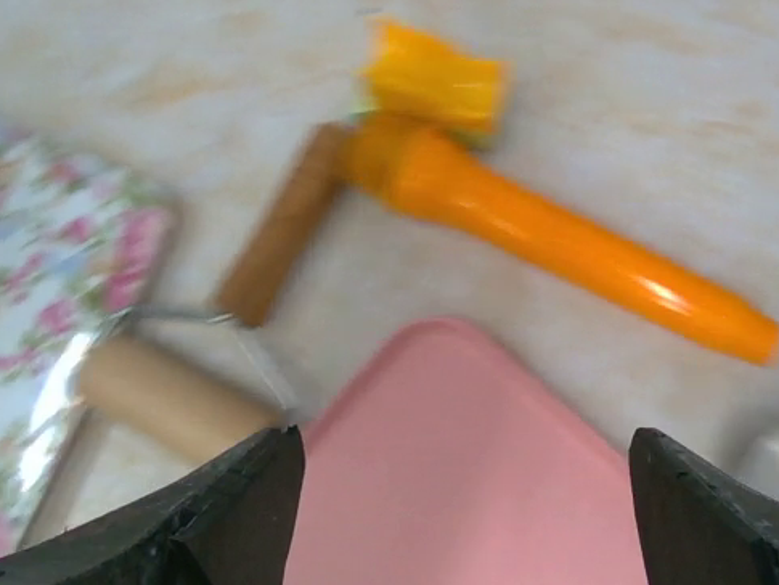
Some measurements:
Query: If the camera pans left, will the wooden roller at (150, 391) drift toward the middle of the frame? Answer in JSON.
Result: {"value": "yes"}
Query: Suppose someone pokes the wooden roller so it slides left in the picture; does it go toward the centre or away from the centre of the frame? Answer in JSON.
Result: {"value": "away from the centre"}
